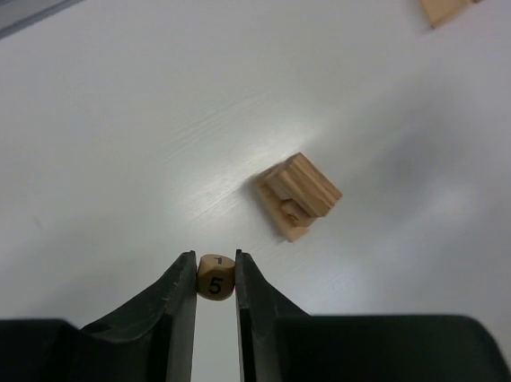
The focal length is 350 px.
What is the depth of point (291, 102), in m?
0.420
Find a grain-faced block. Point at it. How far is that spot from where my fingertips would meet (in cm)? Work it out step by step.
Where the fingertips would meet: at (215, 259), depth: about 14.9 cm
Grain-faced block: at (215, 277), depth: about 14.0 cm
Forward = object depth - fingertip depth = 14.0 - 14.9 = -0.9 cm
Right of the fingertips: about 0.0 cm
Down from the fingertips: about 0.6 cm
Distance = sqrt(forward^2 + right^2 + down^2) = sqrt((-0.9)^2 + 0.0^2 + 0.6^2) = 1.1 cm
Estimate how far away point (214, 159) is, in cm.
39.8
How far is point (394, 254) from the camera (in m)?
0.443
